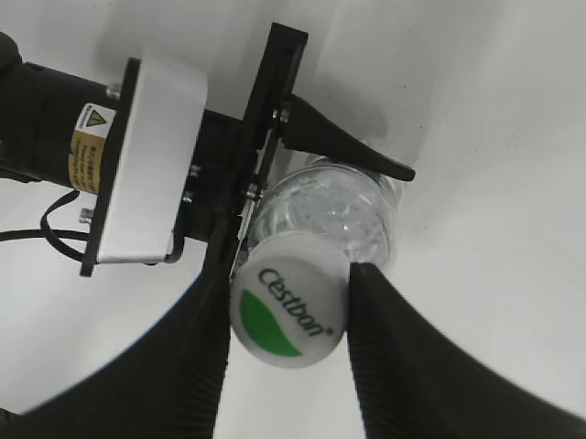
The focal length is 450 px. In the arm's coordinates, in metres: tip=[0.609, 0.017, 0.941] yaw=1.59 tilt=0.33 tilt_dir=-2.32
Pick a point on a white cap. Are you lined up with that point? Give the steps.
White cap: pixel (288, 311)
Going straight down, the gripper lands at: (290, 296)
Gap right in the image ~ 0.000 m
Gap up in the image ~ -0.004 m
Image right, in the arm's axes = (cos(yaw), sin(yaw)) = (cos(1.59), sin(1.59)) = (-0.019, 1.000)
Image up, in the arm's axes = (-sin(yaw), cos(yaw)) = (-1.000, -0.019)
Move = gap right * image right + gap up * image up = 0.000 * (-0.019, 1.000) + (-0.004) * (-1.000, -0.019) = (0.004, 0.000) m
New position = tip + move = (0.609, 0.017) + (0.004, 0.000) = (0.613, 0.017) m
Length of the move = sqrt(0.004**2 + 0.000**2) = 0.004 m
Lined up (within 0.02 m)? 0.004 < 0.02, so yes
